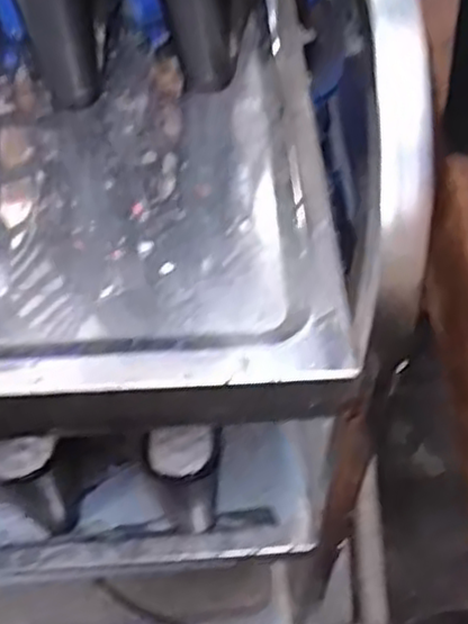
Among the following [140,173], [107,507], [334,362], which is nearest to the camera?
[334,362]

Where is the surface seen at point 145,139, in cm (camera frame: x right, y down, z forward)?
(-5.8, -11.3, 53.4)

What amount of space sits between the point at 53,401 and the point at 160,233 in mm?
127

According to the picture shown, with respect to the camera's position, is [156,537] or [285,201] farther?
[156,537]

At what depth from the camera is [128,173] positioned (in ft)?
1.69

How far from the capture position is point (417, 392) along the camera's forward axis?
1.25 metres

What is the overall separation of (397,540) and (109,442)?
20.27 inches

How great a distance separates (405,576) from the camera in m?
1.05

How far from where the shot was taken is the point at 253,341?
1.426 ft

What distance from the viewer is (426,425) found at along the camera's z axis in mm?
1234

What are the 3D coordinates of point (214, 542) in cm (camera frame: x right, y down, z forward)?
(-1.6, 19.6, 64.6)

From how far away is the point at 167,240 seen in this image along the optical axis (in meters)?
0.48

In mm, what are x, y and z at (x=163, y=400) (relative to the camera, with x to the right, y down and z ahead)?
(-38, 49, 427)

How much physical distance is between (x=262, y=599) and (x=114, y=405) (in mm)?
545

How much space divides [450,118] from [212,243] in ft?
0.66

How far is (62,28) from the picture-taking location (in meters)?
0.52

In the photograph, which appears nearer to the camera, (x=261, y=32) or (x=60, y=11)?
(x=60, y=11)

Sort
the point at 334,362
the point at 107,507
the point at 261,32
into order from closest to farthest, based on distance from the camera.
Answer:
the point at 334,362 < the point at 261,32 < the point at 107,507

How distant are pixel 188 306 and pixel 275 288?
5.2 cm

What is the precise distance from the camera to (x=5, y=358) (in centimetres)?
42.8

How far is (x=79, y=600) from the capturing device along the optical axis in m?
0.89

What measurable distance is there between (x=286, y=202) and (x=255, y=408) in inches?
5.43

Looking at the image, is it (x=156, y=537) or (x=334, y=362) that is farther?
(x=156, y=537)
